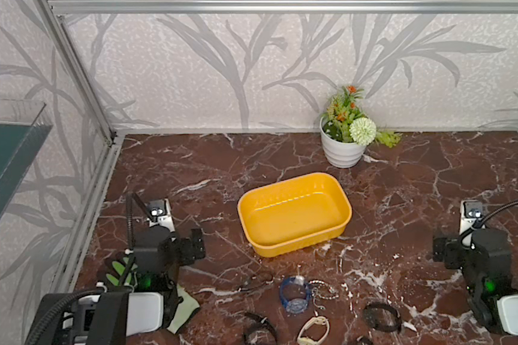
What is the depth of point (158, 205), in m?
0.83
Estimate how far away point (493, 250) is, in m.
0.72
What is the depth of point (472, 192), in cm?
110.7
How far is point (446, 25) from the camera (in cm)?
103.2
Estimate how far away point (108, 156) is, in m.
1.23
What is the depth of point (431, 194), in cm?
109.6
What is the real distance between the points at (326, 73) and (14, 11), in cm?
68.7
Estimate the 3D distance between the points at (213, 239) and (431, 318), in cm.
50.4
